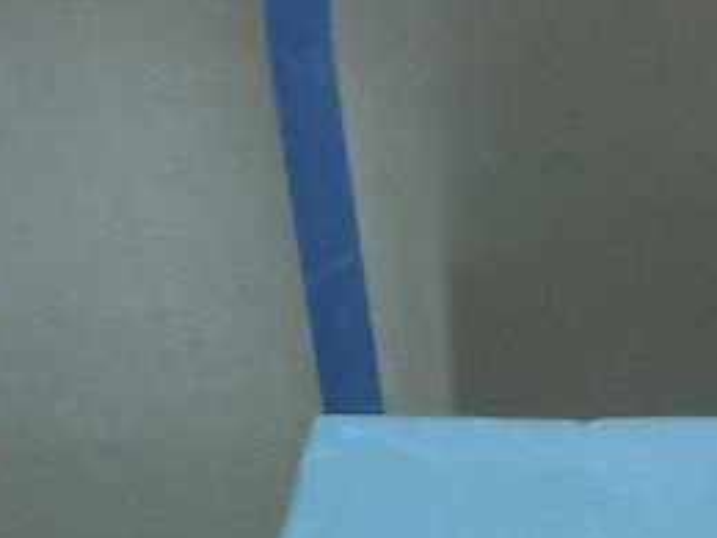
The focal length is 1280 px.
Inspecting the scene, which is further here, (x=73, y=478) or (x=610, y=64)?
(x=73, y=478)

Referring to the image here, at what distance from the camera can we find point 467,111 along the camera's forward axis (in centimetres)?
19.9

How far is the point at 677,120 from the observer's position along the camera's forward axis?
19.7 centimetres

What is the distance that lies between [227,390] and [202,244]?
0.03m

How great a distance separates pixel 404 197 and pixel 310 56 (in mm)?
26

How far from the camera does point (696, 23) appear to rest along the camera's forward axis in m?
0.19

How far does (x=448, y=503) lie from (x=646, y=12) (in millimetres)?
95

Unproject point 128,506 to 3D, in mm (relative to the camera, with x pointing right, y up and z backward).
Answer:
(-39, -41, -222)

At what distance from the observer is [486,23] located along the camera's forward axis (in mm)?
196

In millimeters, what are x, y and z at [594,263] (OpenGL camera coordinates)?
(38, 1, -204)

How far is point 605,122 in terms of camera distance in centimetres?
19.8

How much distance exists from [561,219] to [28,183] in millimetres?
85

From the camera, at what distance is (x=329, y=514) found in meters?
0.13

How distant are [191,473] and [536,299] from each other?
6.6 cm

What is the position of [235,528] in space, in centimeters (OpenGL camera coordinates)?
(-2.1, -4.5, -22.2)

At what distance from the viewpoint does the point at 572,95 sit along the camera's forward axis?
197 mm

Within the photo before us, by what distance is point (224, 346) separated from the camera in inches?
8.39

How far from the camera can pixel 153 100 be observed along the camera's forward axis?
203 mm

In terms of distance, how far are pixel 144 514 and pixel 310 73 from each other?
0.08m
